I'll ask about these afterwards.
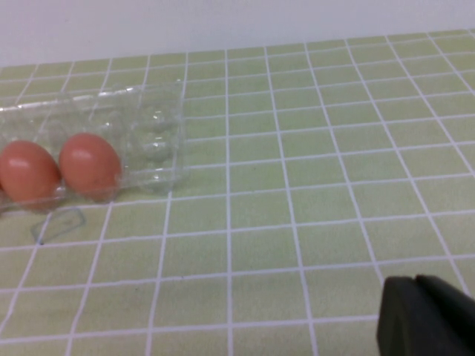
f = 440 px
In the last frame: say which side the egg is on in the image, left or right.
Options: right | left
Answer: left
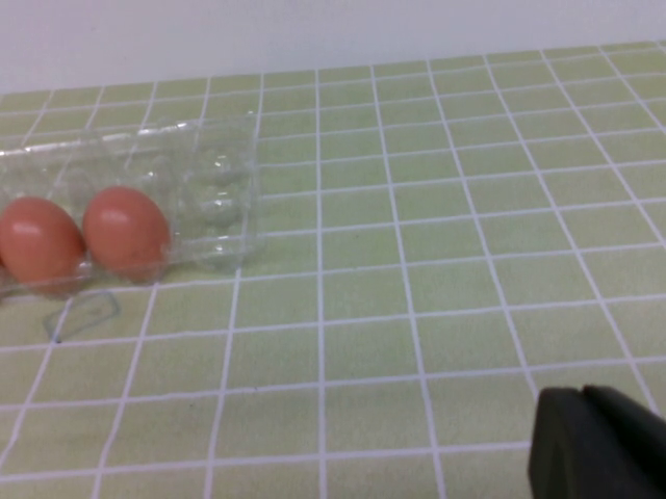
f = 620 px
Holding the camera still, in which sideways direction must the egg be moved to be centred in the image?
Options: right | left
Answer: right
